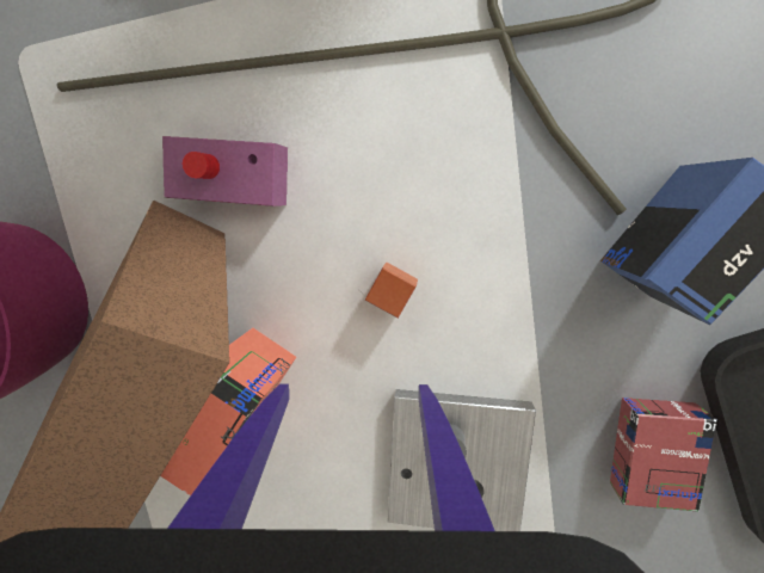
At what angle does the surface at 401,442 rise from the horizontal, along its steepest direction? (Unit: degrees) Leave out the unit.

0

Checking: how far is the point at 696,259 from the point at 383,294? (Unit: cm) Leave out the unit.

14

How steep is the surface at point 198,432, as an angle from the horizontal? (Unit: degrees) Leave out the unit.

0

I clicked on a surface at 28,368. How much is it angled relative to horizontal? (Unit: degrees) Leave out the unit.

87

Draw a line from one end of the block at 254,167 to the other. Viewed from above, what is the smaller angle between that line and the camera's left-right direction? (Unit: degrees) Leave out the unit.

4

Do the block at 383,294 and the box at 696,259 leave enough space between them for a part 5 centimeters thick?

Yep

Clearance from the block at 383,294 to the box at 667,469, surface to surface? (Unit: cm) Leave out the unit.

14

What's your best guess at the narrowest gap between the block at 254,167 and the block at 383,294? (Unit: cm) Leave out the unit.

7

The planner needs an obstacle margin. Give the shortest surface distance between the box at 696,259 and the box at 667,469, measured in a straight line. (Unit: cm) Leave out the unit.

6

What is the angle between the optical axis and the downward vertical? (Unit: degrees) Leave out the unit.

13

